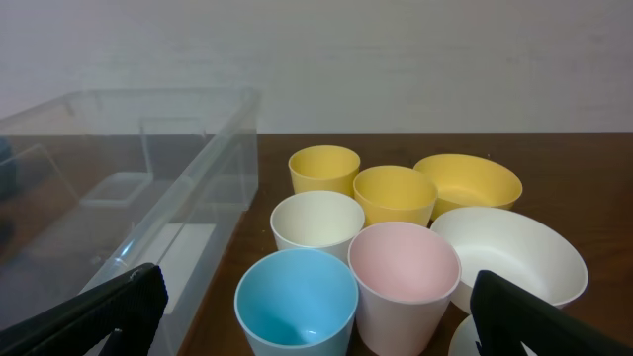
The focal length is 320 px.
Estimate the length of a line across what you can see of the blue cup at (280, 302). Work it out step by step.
Physical size ≈ 7.5 cm
Endpoints: (233, 302), (357, 302)
Size in the image = 357 − 233 = 124 px
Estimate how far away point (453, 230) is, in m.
0.329
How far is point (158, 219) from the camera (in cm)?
18.8
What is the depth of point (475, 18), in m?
0.503
